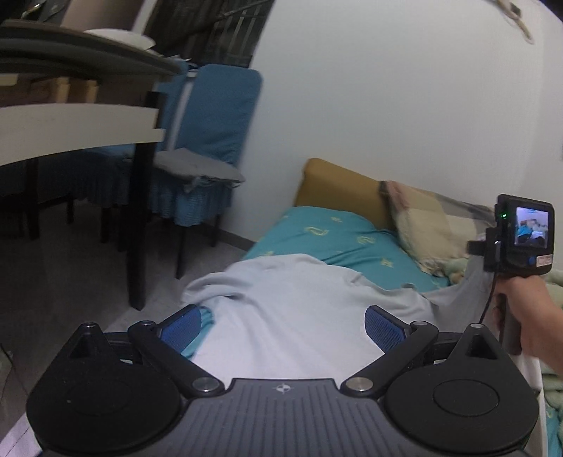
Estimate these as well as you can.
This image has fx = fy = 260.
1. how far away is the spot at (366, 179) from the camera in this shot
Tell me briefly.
About 107.2 cm.
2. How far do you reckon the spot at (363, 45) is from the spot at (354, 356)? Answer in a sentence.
My estimate is 128.7 cm.
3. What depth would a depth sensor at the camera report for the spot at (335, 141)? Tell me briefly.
112.3 cm, roughly.
